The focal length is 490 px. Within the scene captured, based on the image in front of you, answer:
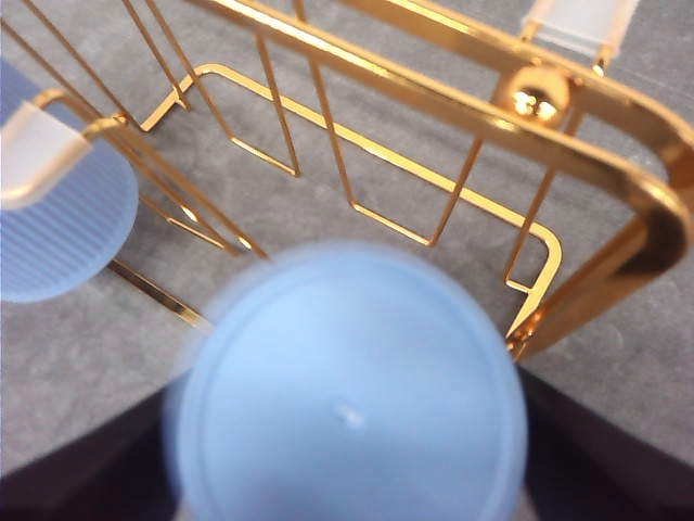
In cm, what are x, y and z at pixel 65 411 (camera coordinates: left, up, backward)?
(13.7, -7.2, -23.2)

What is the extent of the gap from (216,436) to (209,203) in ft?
0.30

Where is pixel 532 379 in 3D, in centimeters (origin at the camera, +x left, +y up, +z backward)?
(-4.1, -2.8, -11.3)

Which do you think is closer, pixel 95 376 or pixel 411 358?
pixel 411 358

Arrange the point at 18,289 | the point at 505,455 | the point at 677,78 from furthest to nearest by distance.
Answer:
1. the point at 677,78
2. the point at 18,289
3. the point at 505,455

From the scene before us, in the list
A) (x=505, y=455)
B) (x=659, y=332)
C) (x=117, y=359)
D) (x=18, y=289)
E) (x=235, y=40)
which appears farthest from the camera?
(x=235, y=40)

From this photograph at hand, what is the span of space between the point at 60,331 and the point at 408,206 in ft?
0.61

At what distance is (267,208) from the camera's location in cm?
25.7

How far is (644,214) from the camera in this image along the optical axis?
0.07 metres

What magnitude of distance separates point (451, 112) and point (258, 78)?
0.794 feet

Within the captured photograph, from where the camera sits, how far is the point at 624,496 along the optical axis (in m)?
0.07

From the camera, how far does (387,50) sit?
283mm

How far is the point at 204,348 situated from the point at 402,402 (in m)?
0.04

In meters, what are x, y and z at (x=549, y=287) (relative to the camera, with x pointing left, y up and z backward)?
(-0.090, -0.013, -0.228)

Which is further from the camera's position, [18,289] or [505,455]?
[18,289]

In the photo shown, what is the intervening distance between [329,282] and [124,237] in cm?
15.1

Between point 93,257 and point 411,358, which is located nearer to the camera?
point 411,358

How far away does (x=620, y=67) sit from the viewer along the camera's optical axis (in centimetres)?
26.4

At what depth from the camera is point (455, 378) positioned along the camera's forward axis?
8.6cm

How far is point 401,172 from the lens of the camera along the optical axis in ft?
0.84

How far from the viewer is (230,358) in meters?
0.09

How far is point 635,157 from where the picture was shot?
24.6 centimetres
